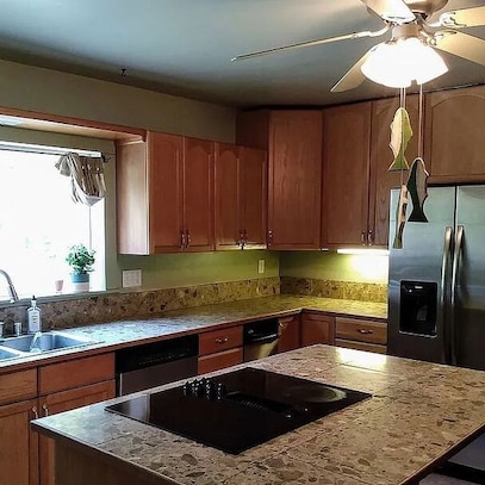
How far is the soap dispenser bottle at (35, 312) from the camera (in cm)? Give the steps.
Opposite edges: (33, 295), (35, 333)
Actual span ≈ 20.7 cm
Apparent span = √((35 − 33)² + (333 − 295)²) = 38 px
Focal length ≈ 590 px
Depth = focal length × actual span ÷ apparent span = 590 × 20.7 ÷ 38 = 321.4 cm
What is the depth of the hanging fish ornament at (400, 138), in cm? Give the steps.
Opposite edges: (402, 106), (398, 171)
Actual span ≈ 20.1 cm
Apparent span = √((402 − 398)² + (171 − 106)²) = 65 px
Depth = focal length × actual span ÷ apparent span = 590 × 20.1 ÷ 65 = 182.4 cm
